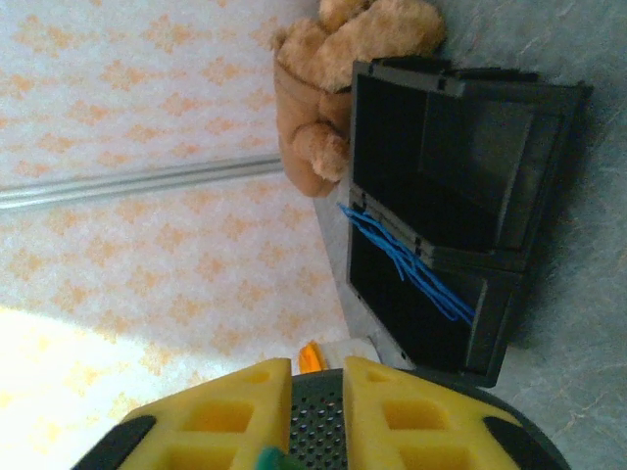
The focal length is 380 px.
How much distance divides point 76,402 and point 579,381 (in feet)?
2.35

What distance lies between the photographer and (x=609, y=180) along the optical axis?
227 millimetres

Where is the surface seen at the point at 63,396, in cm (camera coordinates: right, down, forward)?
(-42.4, 27.4, 63.3)

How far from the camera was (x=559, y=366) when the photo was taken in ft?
0.94

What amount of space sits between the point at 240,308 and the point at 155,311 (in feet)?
0.51

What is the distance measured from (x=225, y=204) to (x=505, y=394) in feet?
1.99

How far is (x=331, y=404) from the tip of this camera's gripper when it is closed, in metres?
0.06

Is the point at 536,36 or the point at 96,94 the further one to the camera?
the point at 96,94

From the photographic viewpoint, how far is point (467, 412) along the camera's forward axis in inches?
2.57

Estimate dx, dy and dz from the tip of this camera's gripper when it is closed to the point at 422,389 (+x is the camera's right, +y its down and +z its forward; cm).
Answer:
(2.0, -0.5, -2.0)

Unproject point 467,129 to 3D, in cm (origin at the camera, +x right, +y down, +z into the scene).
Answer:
(12.9, -8.7, 32.6)

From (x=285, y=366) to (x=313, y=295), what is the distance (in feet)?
2.33

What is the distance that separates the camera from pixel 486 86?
0.21 metres

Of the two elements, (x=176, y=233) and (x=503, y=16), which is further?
(x=176, y=233)

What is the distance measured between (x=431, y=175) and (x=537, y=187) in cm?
15.2

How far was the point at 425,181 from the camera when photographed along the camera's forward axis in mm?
379

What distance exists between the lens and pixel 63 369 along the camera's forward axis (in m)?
0.64

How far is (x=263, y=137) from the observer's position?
73.5cm

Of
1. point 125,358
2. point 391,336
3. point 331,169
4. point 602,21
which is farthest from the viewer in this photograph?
point 125,358

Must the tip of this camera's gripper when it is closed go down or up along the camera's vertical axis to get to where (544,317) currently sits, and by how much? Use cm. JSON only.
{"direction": "down", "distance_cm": 3.1}

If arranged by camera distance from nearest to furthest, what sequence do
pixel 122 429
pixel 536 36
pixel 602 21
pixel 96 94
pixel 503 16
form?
1. pixel 122 429
2. pixel 602 21
3. pixel 536 36
4. pixel 503 16
5. pixel 96 94

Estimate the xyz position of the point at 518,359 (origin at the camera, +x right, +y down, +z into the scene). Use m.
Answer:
(0.171, 0.109, 0.324)

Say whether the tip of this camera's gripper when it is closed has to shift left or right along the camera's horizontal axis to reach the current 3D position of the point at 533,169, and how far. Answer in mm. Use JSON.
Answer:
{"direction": "right", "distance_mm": 132}

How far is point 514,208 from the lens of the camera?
0.25m

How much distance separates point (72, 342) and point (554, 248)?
730 mm

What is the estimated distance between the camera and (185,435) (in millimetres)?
59

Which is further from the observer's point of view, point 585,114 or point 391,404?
point 585,114
